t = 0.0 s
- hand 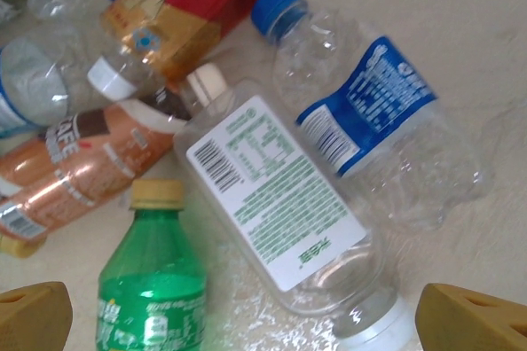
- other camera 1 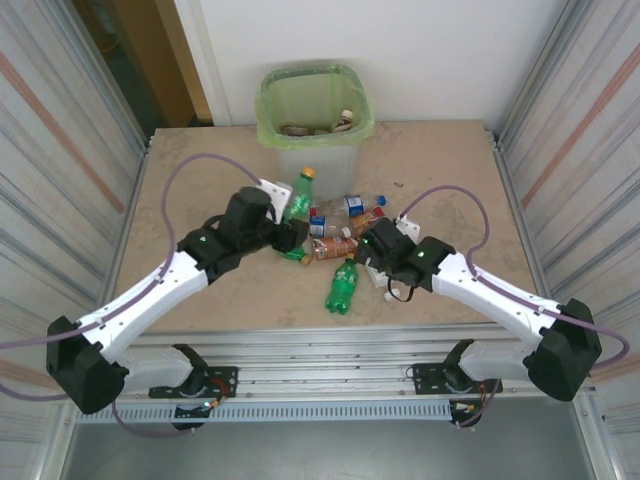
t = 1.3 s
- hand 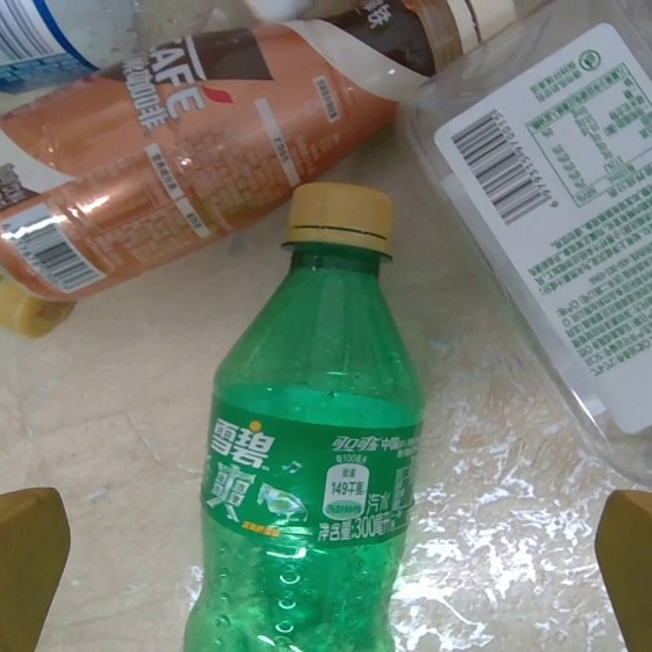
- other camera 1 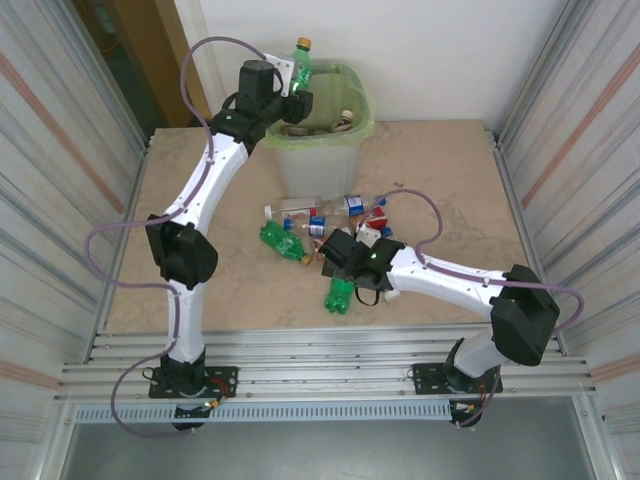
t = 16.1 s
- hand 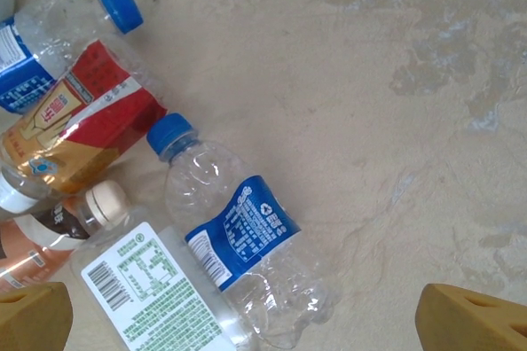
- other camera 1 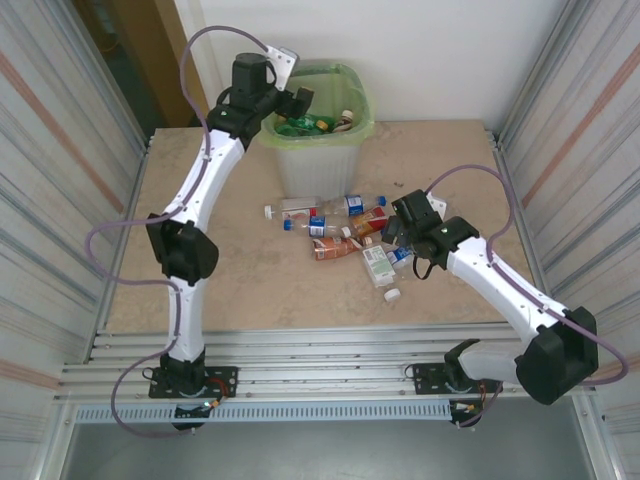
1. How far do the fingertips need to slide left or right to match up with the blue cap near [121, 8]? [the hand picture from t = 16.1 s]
Left by 3.3 inches
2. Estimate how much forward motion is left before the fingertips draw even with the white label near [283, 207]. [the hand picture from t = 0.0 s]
3.3 inches
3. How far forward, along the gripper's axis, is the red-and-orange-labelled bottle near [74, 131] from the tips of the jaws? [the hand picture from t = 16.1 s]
5.0 inches
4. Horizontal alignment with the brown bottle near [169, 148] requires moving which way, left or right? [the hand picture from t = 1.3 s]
Left
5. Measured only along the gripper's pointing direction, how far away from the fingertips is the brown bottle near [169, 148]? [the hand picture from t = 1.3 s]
3.0 inches
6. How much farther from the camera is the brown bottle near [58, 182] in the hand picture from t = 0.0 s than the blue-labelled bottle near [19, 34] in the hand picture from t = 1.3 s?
1.6 inches
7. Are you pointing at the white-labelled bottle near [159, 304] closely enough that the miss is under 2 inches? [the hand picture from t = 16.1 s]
Nope
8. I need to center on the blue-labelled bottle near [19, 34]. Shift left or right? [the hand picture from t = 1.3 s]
Left
